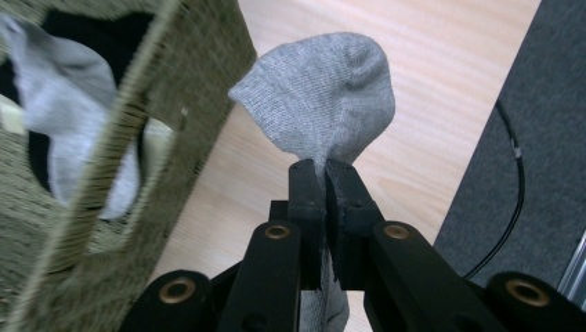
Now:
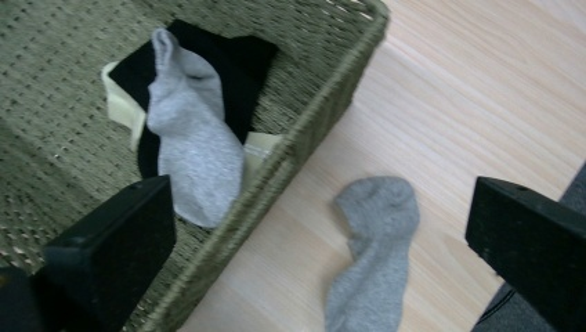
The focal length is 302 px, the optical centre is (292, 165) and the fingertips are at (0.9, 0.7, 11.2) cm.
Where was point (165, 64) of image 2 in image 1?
[20, 54]
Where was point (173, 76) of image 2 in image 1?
[34, 66]
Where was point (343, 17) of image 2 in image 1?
out of view
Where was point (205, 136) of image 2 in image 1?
[92, 124]
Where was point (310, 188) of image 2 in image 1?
[230, 159]
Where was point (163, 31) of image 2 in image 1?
[10, 18]
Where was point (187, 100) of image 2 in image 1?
[58, 89]
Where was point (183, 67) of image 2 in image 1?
[54, 56]
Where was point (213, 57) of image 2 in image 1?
[98, 43]
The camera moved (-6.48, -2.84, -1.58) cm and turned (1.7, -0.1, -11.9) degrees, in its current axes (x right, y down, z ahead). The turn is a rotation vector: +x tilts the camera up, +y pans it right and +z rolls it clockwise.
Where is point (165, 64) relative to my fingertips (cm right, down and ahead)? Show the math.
In image 1: (20, 54)
Lens distortion: small
Without the rotation = (20, 54) rotated by (-1.7, 0.1, 11.9) degrees = (52, 12)
Disparity in x = 52 - 165 = -113 px
Pixels from centre = 52 - 292 = -240 px
Depth = (focal length * move right - pixels from centre * move ahead) / disparity = (302 * (-6.48) - (-240) * (-1.58)) / (-113) = (-1956.96 - 379.2) / (-113) = -2336.16 / (-113) = 20.7 cm
Right of the camera = (x - centre x) * depth / focal length = (165 - 292) * 20.7 / 302 = -8.7 cm
Down from the camera = (y - centre y) * depth / focal length = (64 - 165) * 20.7 / 302 = -6.9 cm
From the fingertips = (right, down, depth) - fingertips = (-8.7, -6.9, 20.7) - (0.9, 0.7, 11.2) = (-9.6, -7.6, 9.5) cm
Between the fingers? no
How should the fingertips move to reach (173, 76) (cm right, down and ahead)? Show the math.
In image 1: (34, 66)
Lens distortion: small
Without the rotation = (34, 66) rotated by (-1.7, 0.1, 11.9) degrees = (63, 26)
Disparity in x = 63 - 173 = -110 px
Pixels from centre = 63 - 292 = -229 px
Depth = (focal length * move right - pixels from centre * move ahead) / disparity = (302 * (-6.48) - (-229) * (-1.58)) / (-110) = (-1956.96 - 361.82) / (-110) = -2318.78 / (-110) = 21.1 cm
Right of the camera = (x - centre x) * depth / focal length = (173 - 292) * 21.1 / 302 = -8.3 cm
Down from the camera = (y - centre y) * depth / focal length = (76 - 165) * 21.1 / 302 = -6.2 cm
From the fingertips = (right, down, depth) - fingertips = (-8.3, -6.2, 21.1) - (0.9, 0.7, 11.2) = (-9.2, -6.9, 9.9) cm
Between the fingers? no
